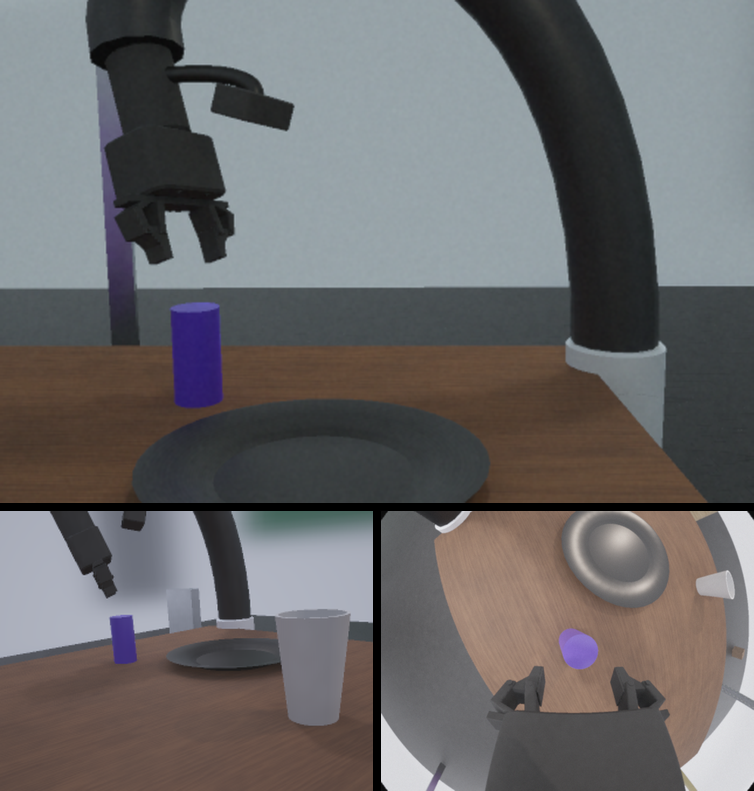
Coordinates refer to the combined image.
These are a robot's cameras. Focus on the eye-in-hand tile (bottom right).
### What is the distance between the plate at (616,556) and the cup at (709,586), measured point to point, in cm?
~24.8 centimetres

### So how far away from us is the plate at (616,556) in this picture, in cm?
~19.5 centimetres

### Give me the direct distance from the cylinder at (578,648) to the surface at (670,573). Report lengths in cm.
~27.3 centimetres

